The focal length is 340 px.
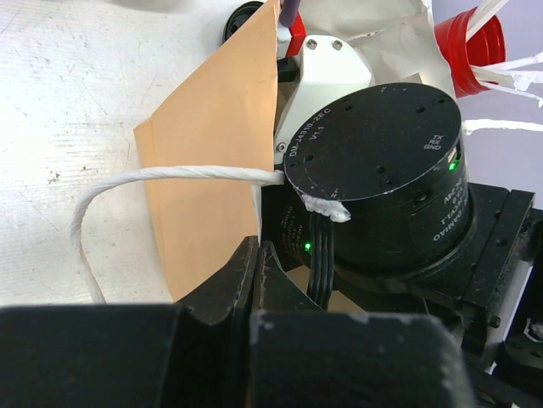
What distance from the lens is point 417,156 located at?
0.10 meters

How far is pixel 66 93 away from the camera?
31.1cm

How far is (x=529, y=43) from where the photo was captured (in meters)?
0.54

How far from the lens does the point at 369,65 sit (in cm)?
20.9

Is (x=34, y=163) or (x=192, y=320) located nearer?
(x=192, y=320)

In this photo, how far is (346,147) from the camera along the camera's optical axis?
11.8 cm

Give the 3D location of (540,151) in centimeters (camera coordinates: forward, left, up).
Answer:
(53.8, -44.2, 9.1)

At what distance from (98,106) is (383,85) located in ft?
0.96

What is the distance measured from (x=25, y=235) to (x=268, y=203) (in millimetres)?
243

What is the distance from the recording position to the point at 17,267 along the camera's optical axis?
11.56 inches

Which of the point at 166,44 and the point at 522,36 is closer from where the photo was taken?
the point at 166,44

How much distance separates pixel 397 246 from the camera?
0.12 m

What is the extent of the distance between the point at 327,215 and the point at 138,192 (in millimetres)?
286

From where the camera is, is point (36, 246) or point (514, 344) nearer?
point (514, 344)

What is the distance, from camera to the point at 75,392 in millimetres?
29

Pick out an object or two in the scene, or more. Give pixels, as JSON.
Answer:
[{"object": "white cord handle", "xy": [170, 174]}]

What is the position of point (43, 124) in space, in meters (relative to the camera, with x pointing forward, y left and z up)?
(0.302, 0.207, 0.076)
